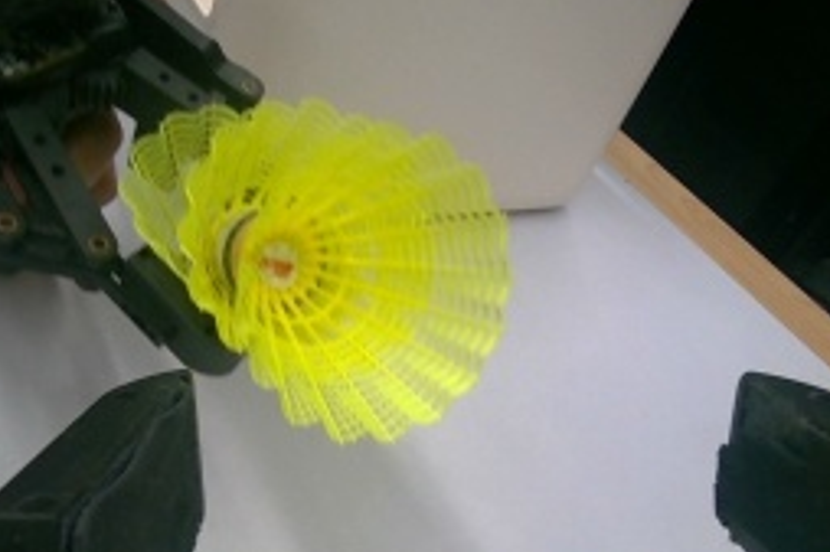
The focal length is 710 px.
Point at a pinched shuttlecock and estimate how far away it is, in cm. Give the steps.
Location: (321, 220)
Endpoints: (241, 114), (458, 393)
Size in pixels = √((458 - 241)² + (393 - 114)²) = 353 px
Actual size ≈ 8.9 cm
Depth = focal length × actual size / size in pixels = 710 × 8.9 / 353 = 17.9 cm
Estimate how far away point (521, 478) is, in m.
0.298
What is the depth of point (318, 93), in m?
0.312
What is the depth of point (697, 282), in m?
0.451
